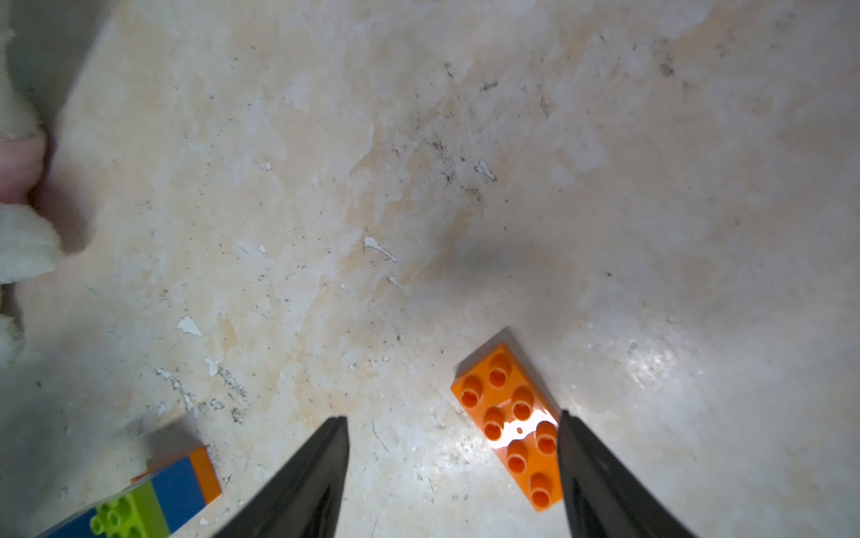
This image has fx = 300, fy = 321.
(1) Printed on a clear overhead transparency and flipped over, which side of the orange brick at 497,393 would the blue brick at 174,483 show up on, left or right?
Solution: right
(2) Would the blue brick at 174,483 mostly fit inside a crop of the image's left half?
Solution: yes
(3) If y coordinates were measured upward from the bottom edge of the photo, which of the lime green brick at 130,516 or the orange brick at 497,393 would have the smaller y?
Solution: the lime green brick
